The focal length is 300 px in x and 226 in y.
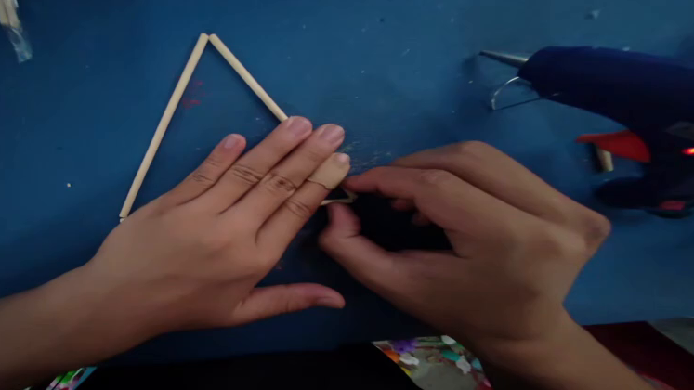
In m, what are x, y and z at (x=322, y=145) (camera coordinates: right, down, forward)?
(-0.013, -0.034, 0.165)

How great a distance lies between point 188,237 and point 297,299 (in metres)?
0.076

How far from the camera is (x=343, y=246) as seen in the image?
0.165m

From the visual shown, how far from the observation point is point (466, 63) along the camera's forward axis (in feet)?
0.650

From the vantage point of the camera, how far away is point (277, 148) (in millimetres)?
155

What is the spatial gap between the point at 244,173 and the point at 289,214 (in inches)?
1.45

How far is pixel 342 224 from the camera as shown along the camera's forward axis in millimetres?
170

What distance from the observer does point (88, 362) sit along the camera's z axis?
10.6 cm

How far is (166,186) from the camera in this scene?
5.89 inches

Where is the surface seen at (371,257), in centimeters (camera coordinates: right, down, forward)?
(1.1, 4.1, 16.3)

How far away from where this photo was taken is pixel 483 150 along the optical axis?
0.508ft

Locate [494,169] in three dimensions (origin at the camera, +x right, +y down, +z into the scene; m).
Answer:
(0.054, -0.013, 0.151)

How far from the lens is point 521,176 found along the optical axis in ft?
0.501

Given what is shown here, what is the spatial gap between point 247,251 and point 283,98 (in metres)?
0.109

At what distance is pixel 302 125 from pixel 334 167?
34 millimetres

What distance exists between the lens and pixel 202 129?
0.152 m

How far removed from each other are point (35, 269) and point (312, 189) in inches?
6.95

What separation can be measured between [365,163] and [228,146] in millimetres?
81
